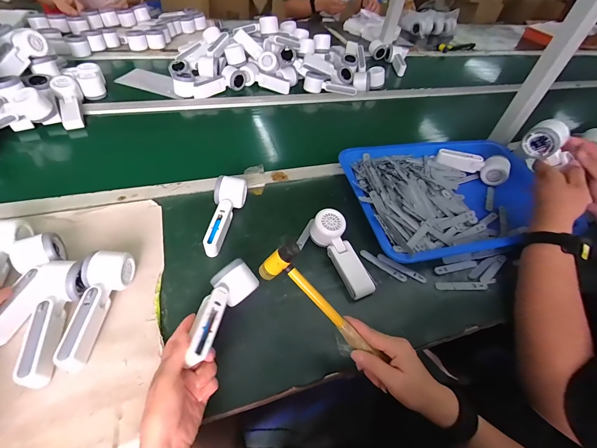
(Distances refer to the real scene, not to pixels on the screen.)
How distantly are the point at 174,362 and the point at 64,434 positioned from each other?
0.163 meters

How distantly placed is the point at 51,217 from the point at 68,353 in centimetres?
28.8

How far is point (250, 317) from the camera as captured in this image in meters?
0.468

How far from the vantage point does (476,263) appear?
1.927 feet

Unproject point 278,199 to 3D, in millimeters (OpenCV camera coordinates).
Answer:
(-43, -52, 645)

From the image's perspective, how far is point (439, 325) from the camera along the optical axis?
1.630 ft

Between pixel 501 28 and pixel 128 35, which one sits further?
pixel 501 28

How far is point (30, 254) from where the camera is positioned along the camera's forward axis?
0.444m

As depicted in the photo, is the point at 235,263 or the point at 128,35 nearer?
the point at 235,263

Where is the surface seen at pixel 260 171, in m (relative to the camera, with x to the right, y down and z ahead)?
(-0.088, -0.121, 0.690)

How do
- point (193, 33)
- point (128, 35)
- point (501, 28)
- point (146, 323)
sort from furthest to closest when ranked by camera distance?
point (501, 28), point (193, 33), point (128, 35), point (146, 323)

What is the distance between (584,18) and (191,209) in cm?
87.0

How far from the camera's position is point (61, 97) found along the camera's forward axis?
0.750 m

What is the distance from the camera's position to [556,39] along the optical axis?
2.176ft

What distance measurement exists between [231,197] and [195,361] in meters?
0.315

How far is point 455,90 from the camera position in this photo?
1101 millimetres

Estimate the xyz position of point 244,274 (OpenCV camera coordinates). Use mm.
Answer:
(-83, 77, 461)

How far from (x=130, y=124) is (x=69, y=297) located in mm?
608

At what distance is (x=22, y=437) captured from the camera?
0.350 metres

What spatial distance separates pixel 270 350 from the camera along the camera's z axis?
1.499 ft

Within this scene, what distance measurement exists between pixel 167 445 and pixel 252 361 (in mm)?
154

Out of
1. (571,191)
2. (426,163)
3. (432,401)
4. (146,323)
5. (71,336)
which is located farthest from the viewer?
(426,163)

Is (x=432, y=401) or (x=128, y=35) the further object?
(x=128, y=35)
